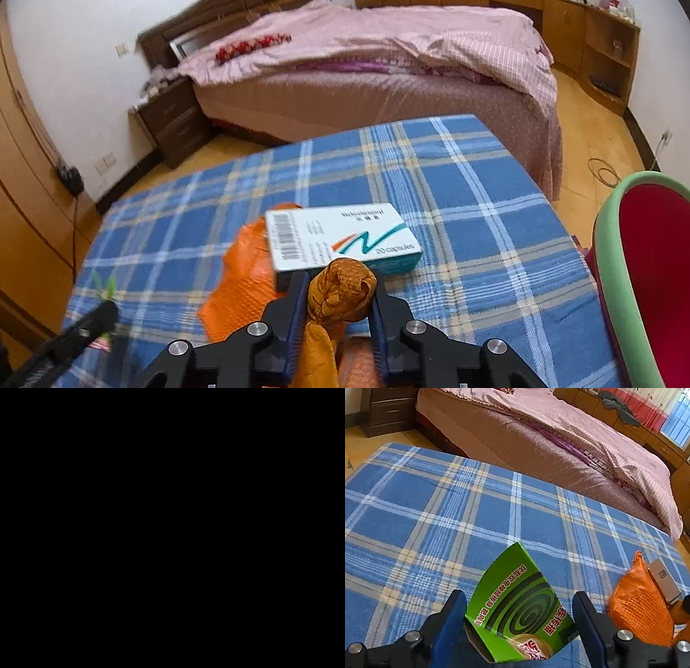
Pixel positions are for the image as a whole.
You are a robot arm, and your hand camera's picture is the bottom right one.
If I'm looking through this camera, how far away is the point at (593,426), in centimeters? 142.3 cm
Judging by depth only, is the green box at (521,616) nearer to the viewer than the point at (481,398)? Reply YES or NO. YES
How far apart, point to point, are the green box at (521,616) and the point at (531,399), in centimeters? 153.6 cm
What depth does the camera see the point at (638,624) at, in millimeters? 153 mm
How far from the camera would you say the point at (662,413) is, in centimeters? 230.1 cm
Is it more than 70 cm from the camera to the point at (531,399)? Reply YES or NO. YES
